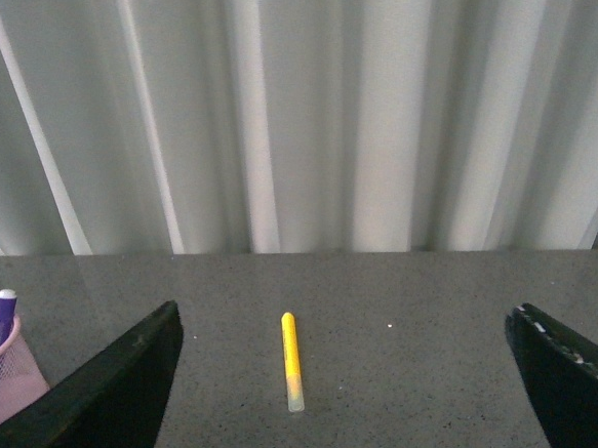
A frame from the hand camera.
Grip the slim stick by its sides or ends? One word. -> Sides
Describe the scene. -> A slim yellow stick-shaped object with a pale end lies on a dark grey surface, between two dark gripper fingers. At the left edge, a pink container is partly in view, with a purple object with a whitish top in it. A pale grey curtain hangs behind.
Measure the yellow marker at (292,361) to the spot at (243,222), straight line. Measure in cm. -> 29.1
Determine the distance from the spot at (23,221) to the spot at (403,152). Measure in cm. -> 61.6
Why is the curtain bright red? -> It isn't; it's pale grey.
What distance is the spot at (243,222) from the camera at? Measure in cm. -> 67.8
